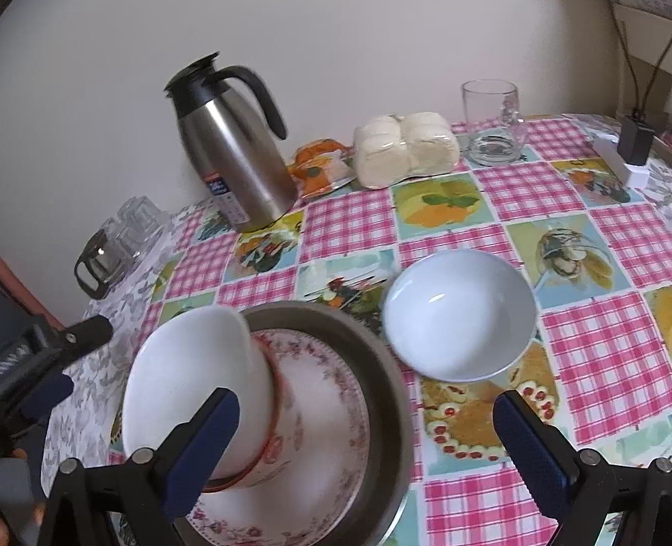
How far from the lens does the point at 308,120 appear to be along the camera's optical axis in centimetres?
53.8

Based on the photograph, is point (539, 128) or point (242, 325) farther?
point (539, 128)

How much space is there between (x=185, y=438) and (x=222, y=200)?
1.350 feet

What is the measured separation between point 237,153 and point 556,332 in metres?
0.429

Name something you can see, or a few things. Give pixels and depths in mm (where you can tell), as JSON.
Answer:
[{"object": "glass pot", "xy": [107, 253]}, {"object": "glass mug", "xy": [493, 120]}, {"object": "floral plate", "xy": [323, 429], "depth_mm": 199}, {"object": "orange packet", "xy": [320, 166], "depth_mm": 443}, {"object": "metal plate", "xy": [388, 388], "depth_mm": 180}, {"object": "white square bowl", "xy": [193, 383], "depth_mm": 183}]

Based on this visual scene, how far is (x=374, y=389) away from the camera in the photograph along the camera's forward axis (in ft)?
0.607

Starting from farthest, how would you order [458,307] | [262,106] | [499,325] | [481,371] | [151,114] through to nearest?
1. [151,114]
2. [262,106]
3. [458,307]
4. [499,325]
5. [481,371]

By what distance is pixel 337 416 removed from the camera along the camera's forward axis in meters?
0.199

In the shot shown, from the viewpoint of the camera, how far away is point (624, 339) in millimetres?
176

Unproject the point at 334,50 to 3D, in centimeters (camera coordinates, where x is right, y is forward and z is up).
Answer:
(-1.2, 44.1, 39.4)

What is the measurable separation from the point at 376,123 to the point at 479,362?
14.24 inches

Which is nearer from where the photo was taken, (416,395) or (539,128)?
(416,395)

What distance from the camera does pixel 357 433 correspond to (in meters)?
0.179

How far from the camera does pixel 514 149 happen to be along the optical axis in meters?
0.362

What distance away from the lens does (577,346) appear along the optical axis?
196 millimetres

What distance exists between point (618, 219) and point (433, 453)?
1.126 feet

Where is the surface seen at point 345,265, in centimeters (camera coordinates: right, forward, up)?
(1.1, 34.9, 0.8)

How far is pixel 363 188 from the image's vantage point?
0.443 meters
